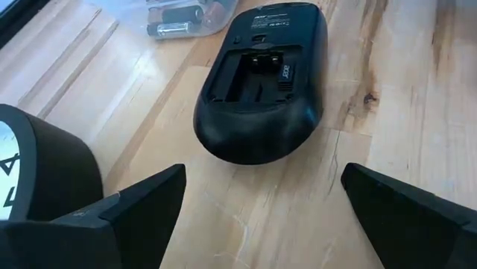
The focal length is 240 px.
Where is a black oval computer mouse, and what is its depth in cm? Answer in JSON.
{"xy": [257, 115], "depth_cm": 10.4}
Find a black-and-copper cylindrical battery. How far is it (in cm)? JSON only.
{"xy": [184, 14], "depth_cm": 18.8}
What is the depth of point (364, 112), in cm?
12.6
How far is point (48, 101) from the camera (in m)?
0.220
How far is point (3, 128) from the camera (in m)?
0.146
